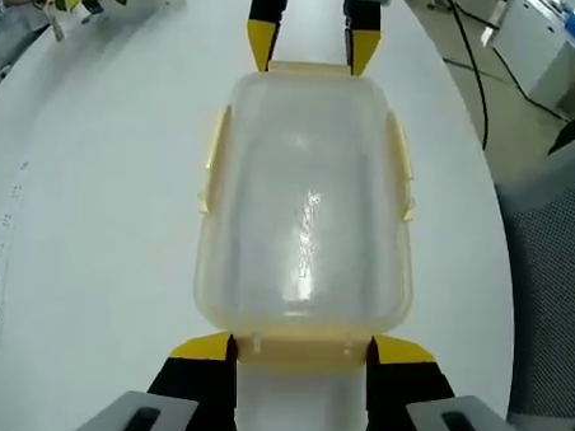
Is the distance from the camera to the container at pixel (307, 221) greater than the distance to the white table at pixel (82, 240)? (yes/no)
No.

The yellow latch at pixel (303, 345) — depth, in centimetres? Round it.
Somewhere near 10 centimetres.

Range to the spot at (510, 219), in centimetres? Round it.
About 21 centimetres from the camera.

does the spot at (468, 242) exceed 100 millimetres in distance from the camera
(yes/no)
Yes.

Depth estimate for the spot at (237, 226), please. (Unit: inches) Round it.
Depth: 7 inches.

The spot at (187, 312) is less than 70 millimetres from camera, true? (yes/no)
No.

